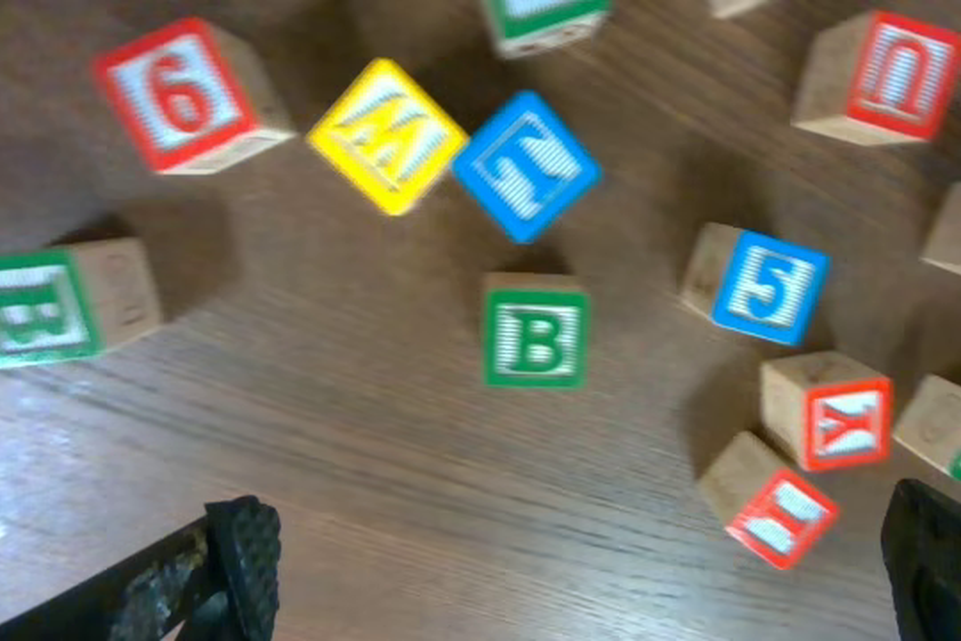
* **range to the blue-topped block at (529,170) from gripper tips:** 0.10 metres.
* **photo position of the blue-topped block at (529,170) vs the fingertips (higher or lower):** Higher.
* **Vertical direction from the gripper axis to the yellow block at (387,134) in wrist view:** Up.
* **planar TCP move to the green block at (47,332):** 0.14 metres left; 0.00 metres up.
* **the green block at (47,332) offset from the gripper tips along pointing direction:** 0.07 metres.
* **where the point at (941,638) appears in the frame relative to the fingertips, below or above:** Below.
